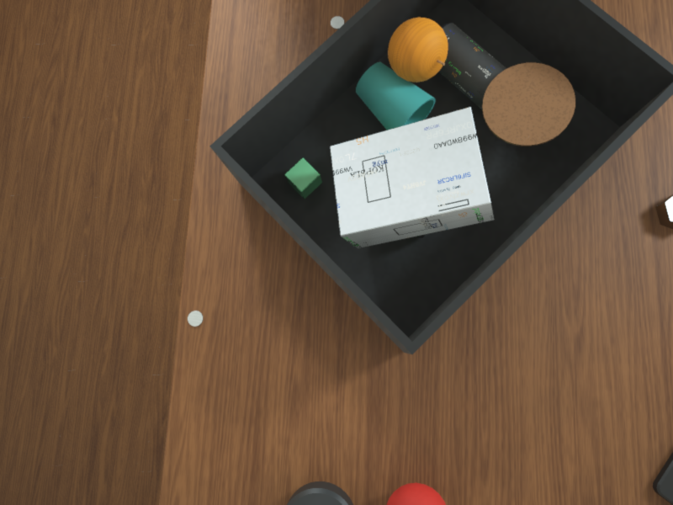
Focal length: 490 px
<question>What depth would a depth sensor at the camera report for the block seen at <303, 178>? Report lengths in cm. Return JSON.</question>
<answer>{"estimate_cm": 60.2}</answer>
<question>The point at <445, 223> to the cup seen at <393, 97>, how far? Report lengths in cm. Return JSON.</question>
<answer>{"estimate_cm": 17.1}</answer>
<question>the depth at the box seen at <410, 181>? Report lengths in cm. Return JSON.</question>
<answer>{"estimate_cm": 50.4}</answer>
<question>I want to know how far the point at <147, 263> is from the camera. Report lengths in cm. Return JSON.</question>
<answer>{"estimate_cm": 133.4}</answer>
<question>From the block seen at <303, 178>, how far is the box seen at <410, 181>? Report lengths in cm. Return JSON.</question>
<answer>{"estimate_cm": 15.3}</answer>
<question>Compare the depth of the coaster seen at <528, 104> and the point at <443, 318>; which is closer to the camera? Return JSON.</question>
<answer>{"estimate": "point at <443, 318>"}</answer>
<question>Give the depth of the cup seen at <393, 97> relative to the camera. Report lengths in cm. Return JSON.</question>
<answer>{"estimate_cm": 58.0}</answer>
